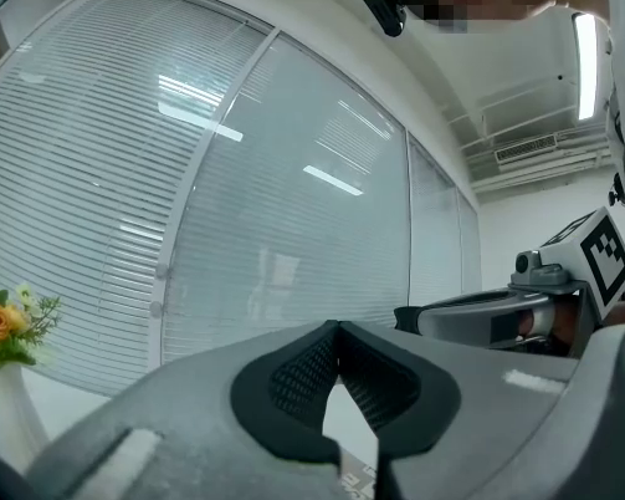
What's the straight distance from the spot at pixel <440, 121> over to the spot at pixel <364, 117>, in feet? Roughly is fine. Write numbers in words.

Five feet

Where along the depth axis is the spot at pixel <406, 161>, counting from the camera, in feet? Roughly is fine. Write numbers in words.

Four feet

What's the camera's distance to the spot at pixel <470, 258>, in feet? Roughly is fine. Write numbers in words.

Six feet

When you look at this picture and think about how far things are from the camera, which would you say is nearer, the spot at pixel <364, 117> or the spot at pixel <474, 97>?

The spot at pixel <364, 117>

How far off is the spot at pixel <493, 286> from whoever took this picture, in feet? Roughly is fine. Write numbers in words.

Six feet

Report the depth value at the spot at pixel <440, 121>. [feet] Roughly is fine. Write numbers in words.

Five feet

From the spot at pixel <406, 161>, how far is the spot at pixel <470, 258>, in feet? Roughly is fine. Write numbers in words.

Five feet

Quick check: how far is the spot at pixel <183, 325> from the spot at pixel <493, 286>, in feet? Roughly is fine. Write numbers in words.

Ten feet

